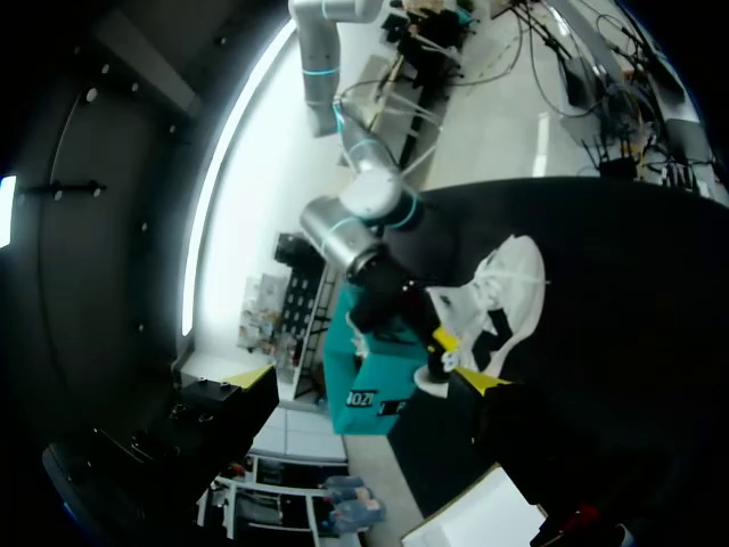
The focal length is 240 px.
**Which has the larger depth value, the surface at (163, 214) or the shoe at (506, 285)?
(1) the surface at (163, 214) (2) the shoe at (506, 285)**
(1) the surface at (163, 214)

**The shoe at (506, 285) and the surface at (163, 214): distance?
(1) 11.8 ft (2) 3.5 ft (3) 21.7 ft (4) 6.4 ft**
(1) 11.8 ft

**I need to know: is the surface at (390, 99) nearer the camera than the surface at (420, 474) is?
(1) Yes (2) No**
(2) No

